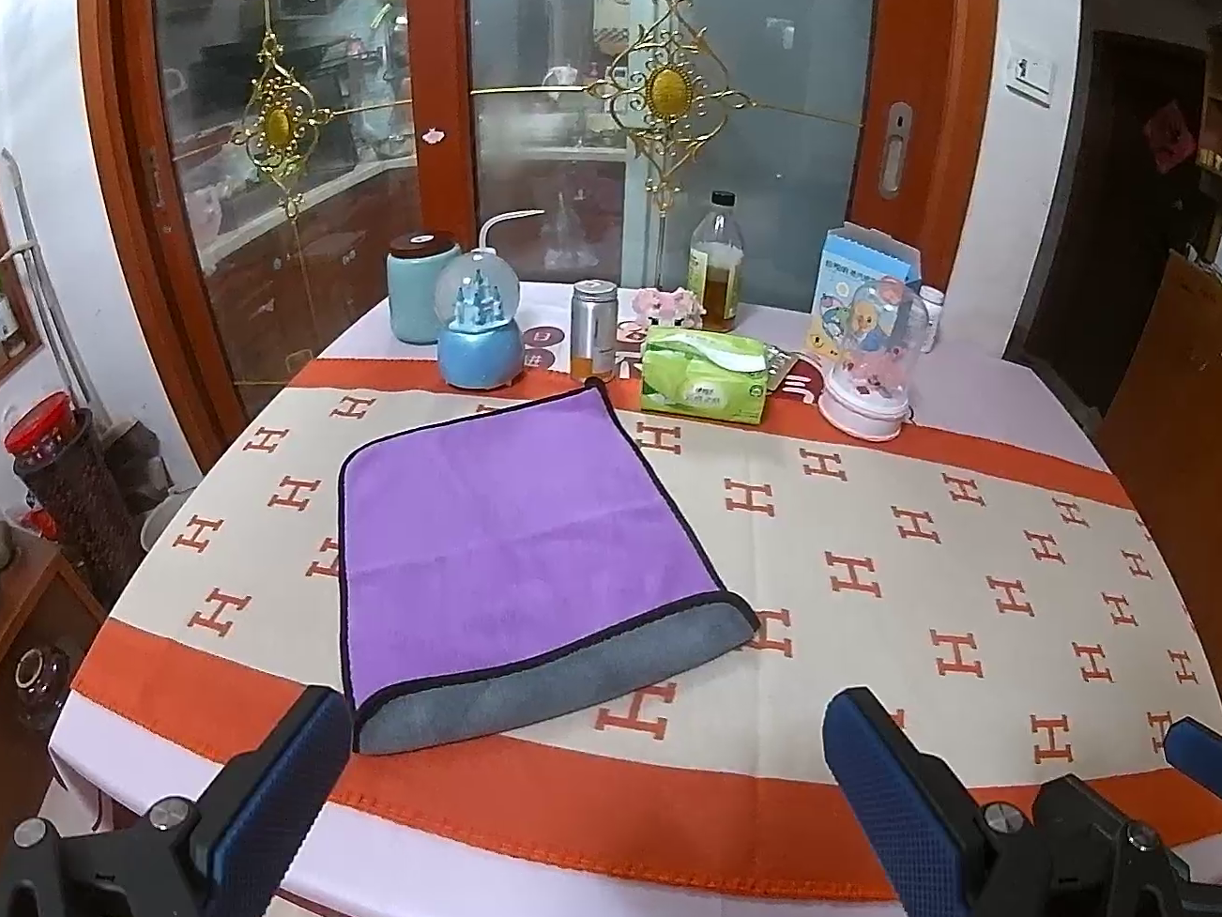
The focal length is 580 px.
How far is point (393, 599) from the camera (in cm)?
43.0
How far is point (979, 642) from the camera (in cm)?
40.1
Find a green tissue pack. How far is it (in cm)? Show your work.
Position in the image: (703, 378)
Edges: (641, 366), (768, 383)
Apparent size = √((768 − 641)² + (383 − 366)²) = 128 px
Physical size ≈ 13.3 cm
Distance = focal length × physical size / apparent size = 580 × 13.3 / 128 = 60.3 cm
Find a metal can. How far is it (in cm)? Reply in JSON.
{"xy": [591, 329], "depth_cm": 61.4}
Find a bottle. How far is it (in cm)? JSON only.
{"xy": [716, 267], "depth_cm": 69.9}
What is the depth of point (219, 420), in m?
1.290
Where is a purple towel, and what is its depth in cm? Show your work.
Position in the image: (511, 543)
Edges: (340, 611), (685, 521)
Apparent size = √((685 − 340)² + (611 − 521)²) = 357 px
Physical size ≈ 29.5 cm
Distance = focal length × physical size / apparent size = 580 × 29.5 / 357 = 47.9 cm
